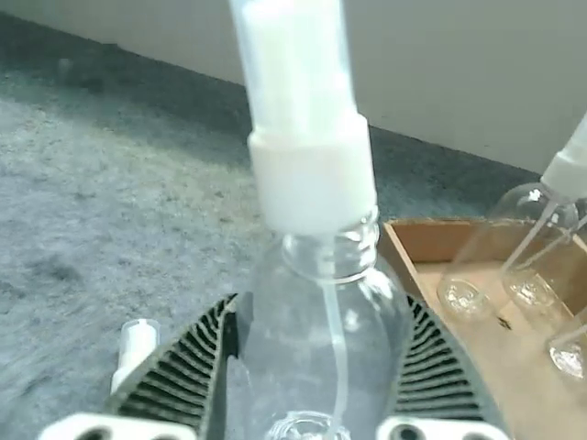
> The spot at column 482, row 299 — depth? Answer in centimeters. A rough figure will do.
27
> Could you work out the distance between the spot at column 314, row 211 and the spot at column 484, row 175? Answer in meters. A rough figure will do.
0.39
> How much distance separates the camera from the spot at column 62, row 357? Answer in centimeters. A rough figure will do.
20
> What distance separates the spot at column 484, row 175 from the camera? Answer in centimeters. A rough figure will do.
43
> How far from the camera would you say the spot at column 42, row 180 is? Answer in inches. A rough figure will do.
11
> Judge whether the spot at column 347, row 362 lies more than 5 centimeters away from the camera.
Yes.
